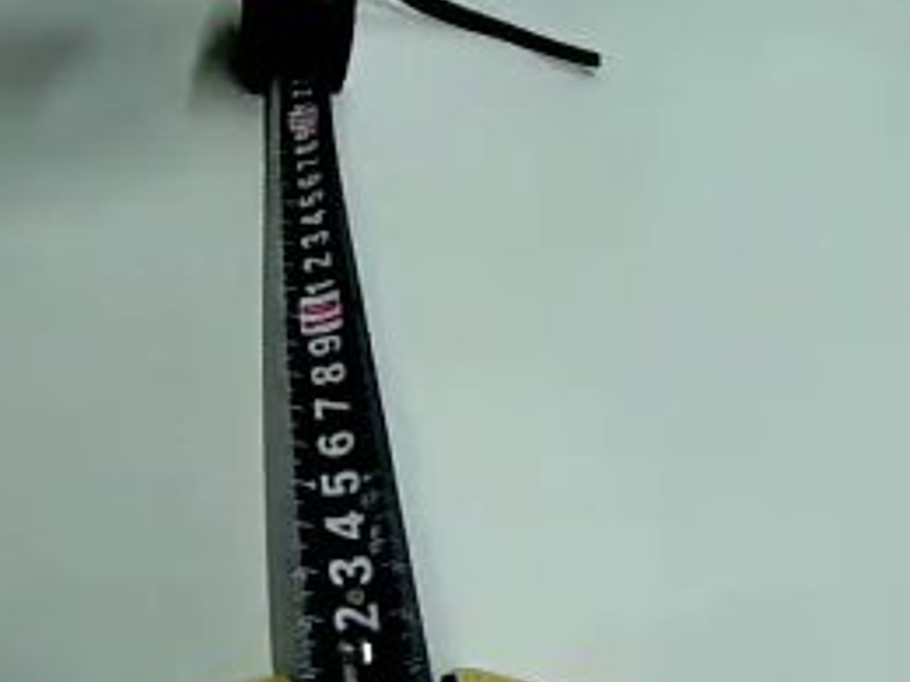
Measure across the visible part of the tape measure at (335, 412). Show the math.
Real size ≈ 2.4 cm
Edge pixels: (273, 422), (381, 406)
Apparent size = √((381 − 273)² + (422 − 406)²) = 109 px
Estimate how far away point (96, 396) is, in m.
0.174
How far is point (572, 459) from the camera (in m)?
0.171
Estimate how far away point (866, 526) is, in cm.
15.9
